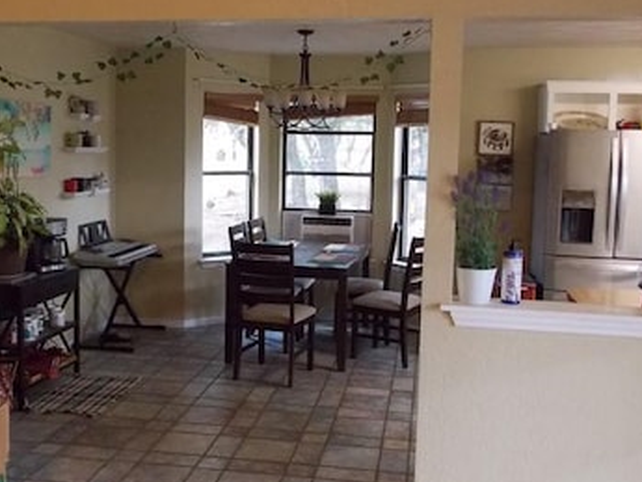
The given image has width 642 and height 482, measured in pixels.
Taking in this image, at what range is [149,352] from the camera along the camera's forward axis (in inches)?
219

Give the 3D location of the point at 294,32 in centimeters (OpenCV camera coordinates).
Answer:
(-19, -149, 514)

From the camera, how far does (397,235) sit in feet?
20.5

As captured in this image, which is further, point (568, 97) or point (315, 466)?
point (568, 97)

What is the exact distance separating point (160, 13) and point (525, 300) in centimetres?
169

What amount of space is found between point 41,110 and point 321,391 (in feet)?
8.88

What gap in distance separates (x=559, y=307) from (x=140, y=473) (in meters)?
2.16

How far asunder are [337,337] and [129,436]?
180 cm

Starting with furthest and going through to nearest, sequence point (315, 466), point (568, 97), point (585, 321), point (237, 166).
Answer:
point (237, 166)
point (568, 97)
point (315, 466)
point (585, 321)

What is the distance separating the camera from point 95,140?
5579mm

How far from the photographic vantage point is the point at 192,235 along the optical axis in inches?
247

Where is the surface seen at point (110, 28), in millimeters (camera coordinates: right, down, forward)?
(-1499, -1512, 5082)

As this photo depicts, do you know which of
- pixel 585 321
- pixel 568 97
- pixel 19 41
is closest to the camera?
pixel 585 321

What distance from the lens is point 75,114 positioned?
541cm

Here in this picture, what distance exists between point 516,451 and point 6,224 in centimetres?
311

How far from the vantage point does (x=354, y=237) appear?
22.0 feet

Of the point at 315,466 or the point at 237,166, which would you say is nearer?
the point at 315,466

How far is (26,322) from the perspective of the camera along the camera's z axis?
4420 millimetres

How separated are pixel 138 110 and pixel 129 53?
0.52m

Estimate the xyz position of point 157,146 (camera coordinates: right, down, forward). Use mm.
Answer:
(-1395, -810, 6123)

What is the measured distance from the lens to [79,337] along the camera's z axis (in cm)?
530

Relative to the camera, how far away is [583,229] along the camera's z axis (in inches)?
202
